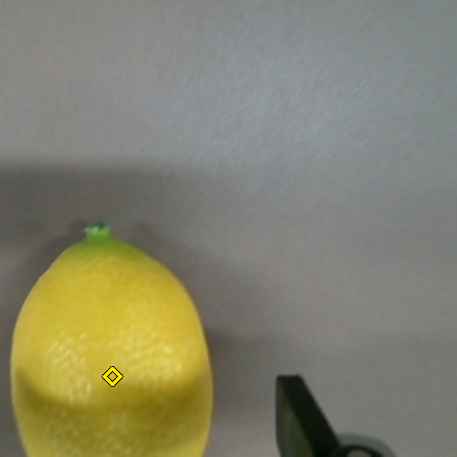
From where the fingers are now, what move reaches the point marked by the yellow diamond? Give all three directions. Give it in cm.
0.3 cm left; 1.1 cm up; 1.7 cm back.
